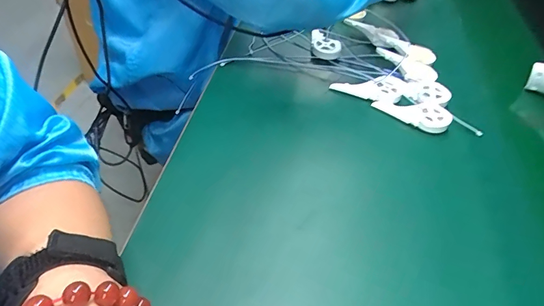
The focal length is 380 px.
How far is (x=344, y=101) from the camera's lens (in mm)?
528

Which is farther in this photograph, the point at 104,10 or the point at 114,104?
the point at 114,104

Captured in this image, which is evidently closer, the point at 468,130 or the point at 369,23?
the point at 468,130

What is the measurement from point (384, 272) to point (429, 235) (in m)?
0.080

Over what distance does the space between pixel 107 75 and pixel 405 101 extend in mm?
486

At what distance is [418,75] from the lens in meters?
0.539

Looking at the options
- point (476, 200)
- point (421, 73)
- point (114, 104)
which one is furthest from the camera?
point (114, 104)

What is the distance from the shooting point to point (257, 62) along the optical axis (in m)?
0.576

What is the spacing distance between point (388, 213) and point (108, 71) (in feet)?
1.668

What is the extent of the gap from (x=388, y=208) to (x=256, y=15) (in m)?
0.314

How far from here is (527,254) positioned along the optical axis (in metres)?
0.433

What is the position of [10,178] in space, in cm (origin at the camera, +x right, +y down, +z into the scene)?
(-18.9, 1.9, 27.4)

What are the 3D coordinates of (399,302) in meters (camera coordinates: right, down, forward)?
(0.169, 0.197, 0.502)

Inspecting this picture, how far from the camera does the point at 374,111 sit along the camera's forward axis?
1.669 ft

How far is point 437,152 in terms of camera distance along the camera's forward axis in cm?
47.8

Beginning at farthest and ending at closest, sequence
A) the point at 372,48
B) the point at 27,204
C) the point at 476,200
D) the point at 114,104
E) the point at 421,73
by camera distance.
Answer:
the point at 114,104 → the point at 372,48 → the point at 421,73 → the point at 476,200 → the point at 27,204

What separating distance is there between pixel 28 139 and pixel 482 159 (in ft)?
1.533

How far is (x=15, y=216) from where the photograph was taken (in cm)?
27.4

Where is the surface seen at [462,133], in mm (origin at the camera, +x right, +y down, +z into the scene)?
(237, -25, 473)

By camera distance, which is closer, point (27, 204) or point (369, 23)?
point (27, 204)

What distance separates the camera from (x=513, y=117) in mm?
602

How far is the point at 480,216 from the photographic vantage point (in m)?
0.470

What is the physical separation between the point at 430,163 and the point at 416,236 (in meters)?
0.100
